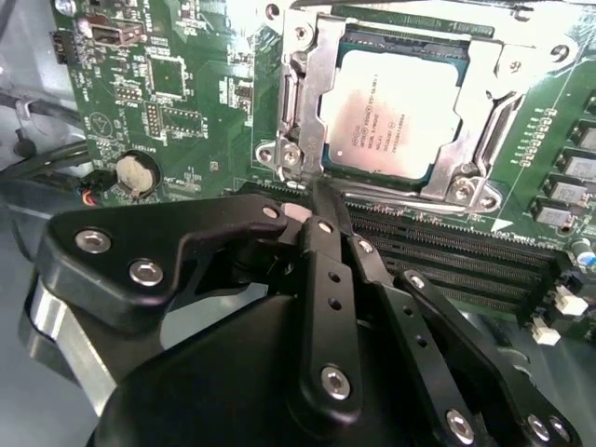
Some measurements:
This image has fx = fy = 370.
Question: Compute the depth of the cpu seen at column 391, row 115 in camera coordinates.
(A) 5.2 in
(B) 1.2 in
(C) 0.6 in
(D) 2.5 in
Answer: A

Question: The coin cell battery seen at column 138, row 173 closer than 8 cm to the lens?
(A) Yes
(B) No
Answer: B

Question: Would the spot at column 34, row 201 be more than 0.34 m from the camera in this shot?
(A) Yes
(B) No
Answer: B

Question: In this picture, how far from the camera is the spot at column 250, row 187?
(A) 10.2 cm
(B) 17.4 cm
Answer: B

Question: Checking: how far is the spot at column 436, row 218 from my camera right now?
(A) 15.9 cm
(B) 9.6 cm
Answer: A

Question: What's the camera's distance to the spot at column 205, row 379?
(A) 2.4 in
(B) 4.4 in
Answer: A

